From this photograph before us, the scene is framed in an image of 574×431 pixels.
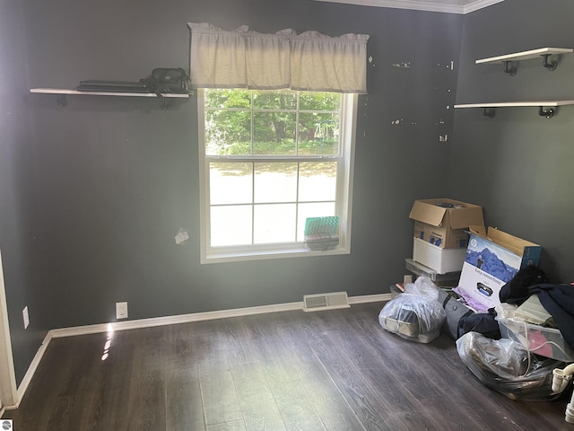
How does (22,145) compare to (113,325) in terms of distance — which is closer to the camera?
(22,145)

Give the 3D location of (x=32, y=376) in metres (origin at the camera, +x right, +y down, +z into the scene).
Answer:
(-1.52, 0.96, 2.60)

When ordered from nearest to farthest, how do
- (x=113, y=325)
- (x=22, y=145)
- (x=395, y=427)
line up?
1. (x=395, y=427)
2. (x=22, y=145)
3. (x=113, y=325)

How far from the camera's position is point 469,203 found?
3.56 m

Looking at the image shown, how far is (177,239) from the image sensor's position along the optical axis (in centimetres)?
324

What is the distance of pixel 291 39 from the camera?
3146 mm

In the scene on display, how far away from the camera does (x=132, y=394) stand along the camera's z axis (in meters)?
2.47

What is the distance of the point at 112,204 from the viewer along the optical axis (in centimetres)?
307

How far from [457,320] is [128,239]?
2.42 meters

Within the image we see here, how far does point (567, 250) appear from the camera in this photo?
272 cm

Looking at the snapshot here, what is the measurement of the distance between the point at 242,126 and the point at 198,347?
164cm

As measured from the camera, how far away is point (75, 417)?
227 centimetres

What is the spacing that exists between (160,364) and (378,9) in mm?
2983

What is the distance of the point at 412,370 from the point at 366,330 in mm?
561

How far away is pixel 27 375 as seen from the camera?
2.55 metres

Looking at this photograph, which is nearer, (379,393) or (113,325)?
(379,393)

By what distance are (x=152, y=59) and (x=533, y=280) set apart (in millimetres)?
2863

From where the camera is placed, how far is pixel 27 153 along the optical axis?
274cm

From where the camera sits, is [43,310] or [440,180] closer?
[43,310]

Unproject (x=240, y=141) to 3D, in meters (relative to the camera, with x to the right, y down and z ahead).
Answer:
(-0.35, -0.56, 3.30)

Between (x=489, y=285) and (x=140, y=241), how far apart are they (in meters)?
2.53

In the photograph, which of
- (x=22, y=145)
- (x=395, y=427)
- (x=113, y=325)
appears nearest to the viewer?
(x=395, y=427)

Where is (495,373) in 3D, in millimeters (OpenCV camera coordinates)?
(1207, 917, 2520)
